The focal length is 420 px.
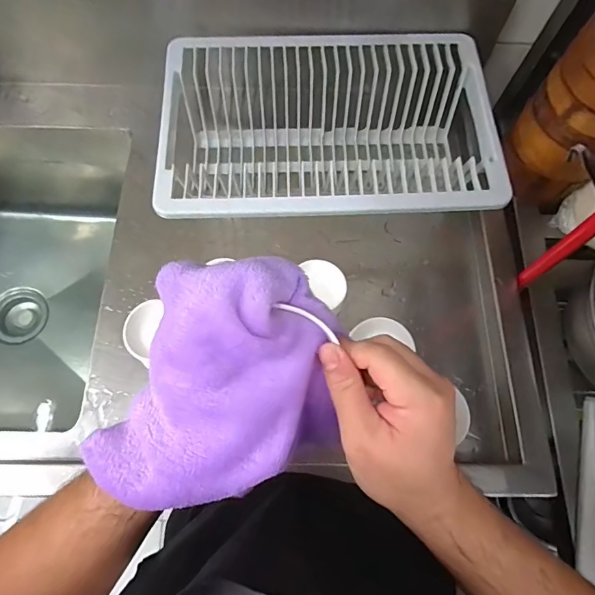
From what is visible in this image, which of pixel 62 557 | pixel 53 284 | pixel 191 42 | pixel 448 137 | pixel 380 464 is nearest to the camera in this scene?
pixel 380 464

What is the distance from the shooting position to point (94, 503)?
0.295 meters

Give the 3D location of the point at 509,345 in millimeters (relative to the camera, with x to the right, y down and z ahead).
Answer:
(293, 67, 583)

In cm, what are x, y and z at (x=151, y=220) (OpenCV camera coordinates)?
(-22.4, -11.8, 64.5)

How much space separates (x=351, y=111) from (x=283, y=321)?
53.9 cm

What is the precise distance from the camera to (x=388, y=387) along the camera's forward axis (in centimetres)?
26.3

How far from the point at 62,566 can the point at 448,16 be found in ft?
2.888

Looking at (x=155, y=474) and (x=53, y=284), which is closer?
(x=155, y=474)

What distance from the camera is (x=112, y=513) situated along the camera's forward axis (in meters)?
0.293

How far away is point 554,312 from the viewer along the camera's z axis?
61.2 cm

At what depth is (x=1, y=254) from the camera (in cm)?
94.6

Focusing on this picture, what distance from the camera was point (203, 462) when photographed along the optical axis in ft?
0.855

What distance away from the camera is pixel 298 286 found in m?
0.289

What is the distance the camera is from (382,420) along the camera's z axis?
0.854 feet

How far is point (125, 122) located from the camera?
0.783m

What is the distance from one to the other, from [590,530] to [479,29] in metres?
0.730

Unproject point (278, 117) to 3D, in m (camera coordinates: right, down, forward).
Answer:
(-0.032, -0.298, 0.696)

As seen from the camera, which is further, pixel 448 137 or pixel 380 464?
pixel 448 137

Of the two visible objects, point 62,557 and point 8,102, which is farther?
point 8,102

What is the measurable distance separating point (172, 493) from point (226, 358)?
0.096 metres

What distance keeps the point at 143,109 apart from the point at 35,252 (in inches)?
17.77

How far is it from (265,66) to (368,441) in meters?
0.607

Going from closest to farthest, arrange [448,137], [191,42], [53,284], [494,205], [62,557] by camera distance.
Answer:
[62,557]
[494,205]
[191,42]
[448,137]
[53,284]
